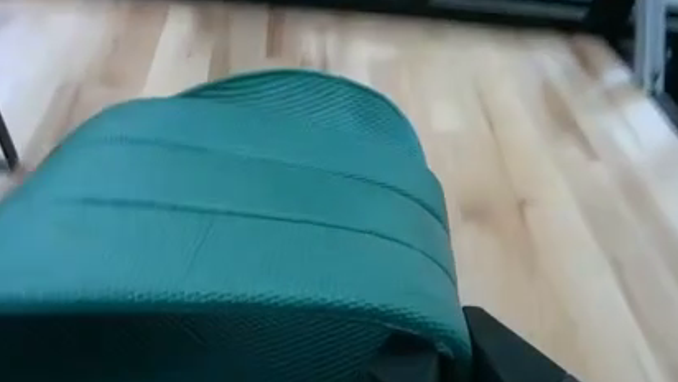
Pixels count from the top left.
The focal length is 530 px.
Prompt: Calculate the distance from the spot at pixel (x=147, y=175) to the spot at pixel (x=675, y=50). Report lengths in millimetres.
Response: 648 millimetres.

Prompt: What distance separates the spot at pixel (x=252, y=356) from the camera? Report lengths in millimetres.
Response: 101 millimetres.

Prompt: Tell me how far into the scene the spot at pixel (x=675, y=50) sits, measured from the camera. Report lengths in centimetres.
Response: 57.9 centimetres.

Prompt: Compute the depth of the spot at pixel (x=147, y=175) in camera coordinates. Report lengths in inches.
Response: 4.4 inches.

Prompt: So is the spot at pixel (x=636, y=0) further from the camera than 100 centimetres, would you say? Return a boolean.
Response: False

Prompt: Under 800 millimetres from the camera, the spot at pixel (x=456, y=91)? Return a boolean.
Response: True

